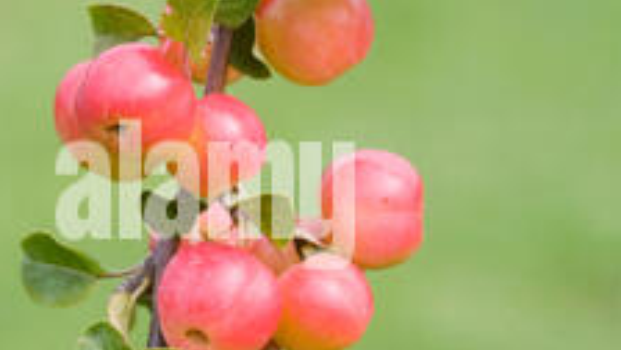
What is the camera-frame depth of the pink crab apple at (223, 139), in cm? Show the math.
Edge pixels: (219, 92), (219, 194)
Real size across the line of sight ≈ 2.3 cm
Size in pixels = 194 − 92 = 102 px
Focal length ≈ 5900 px
Depth = focal length × real size / size in pixels = 5900 × 2.3 / 102 = 133.0 cm
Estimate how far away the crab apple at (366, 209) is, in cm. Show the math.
Edge pixels: (372, 149), (372, 269)
Real size across the line of sight ≈ 2.8 cm
Size in pixels = 269 − 149 = 120 px
Depth = focal length × real size / size in pixels = 5900 × 2.8 / 120 = 137.7 cm
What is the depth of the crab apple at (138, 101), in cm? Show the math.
Edge pixels: (74, 106), (197, 106)
Real size across the line of sight ≈ 2.8 cm
Size in pixels = 197 − 74 = 123 px
Depth = focal length × real size / size in pixels = 5900 × 2.8 / 123 = 134.3 cm
